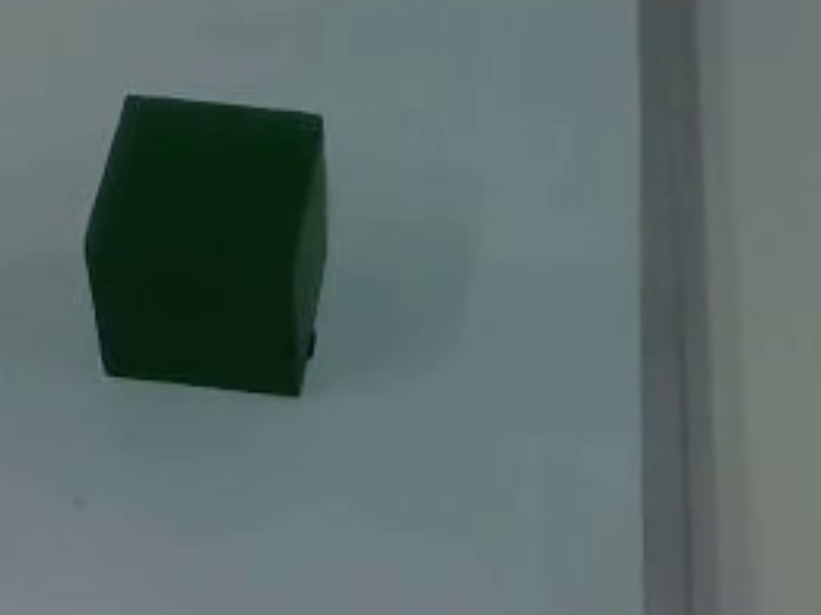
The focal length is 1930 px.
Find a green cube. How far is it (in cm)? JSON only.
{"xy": [204, 245], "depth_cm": 43.7}
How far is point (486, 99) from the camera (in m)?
0.536
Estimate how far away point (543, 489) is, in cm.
45.2
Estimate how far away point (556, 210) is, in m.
0.508
